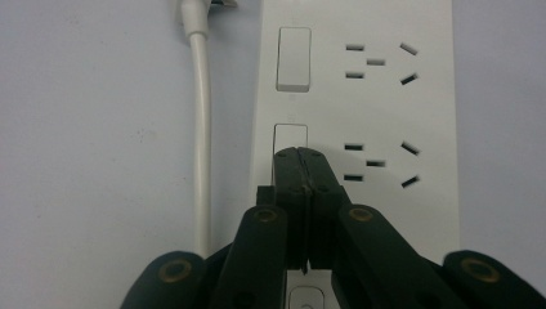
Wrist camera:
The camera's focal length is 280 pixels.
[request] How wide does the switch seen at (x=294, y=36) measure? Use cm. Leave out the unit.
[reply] 1.3
